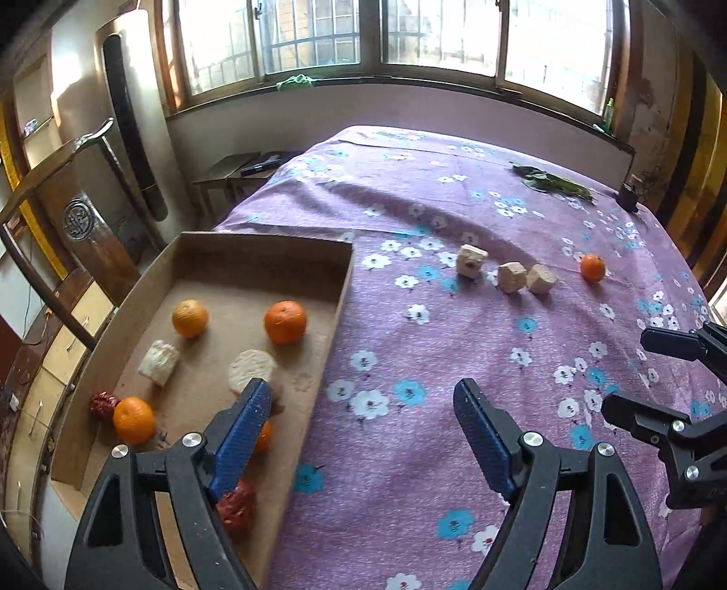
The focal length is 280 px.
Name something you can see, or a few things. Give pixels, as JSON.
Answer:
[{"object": "shallow cardboard box", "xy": [339, 291]}]

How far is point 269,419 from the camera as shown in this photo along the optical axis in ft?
0.569

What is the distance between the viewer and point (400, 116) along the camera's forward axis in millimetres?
1060

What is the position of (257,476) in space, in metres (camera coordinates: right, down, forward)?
(-0.067, 0.110, 0.146)

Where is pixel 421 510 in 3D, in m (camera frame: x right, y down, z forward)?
(0.037, 0.129, 0.138)

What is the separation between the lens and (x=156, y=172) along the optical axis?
1.202m

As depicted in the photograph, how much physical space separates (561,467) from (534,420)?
0.139 meters

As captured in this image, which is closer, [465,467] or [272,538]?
[272,538]

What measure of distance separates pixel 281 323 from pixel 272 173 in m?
1.170

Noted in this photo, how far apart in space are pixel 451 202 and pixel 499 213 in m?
0.072

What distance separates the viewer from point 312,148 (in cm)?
50.1

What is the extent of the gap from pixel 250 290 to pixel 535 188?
503mm

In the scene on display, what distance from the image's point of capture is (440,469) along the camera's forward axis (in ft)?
0.510

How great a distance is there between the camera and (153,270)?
0.225 metres

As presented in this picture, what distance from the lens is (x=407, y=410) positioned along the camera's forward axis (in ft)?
0.604

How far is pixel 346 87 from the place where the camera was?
3.282ft

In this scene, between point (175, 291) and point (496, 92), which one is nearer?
point (175, 291)

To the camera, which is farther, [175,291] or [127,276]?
[127,276]
